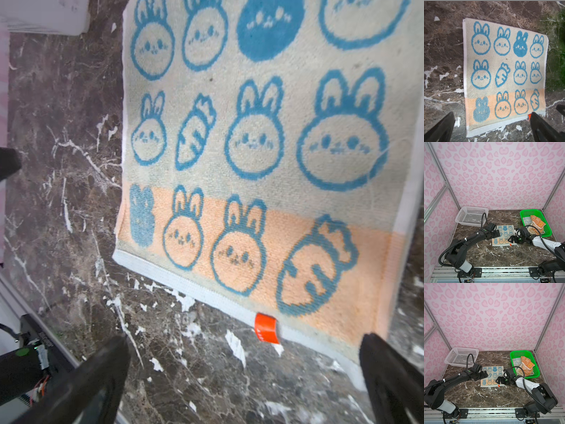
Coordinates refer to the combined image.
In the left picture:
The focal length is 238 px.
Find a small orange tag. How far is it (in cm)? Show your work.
Location: (267, 327)
Endpoints: (263, 314), (268, 342)
Size in pixels = sqrt((268 - 263)^2 + (342 - 314)^2) = 28 px
Real size: about 2.0 cm
Distance = focal length * real size / size in pixels = 238 * 2.0 / 28 = 17.0 cm
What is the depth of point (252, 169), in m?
0.174
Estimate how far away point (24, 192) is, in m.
0.438
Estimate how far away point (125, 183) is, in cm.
26.2
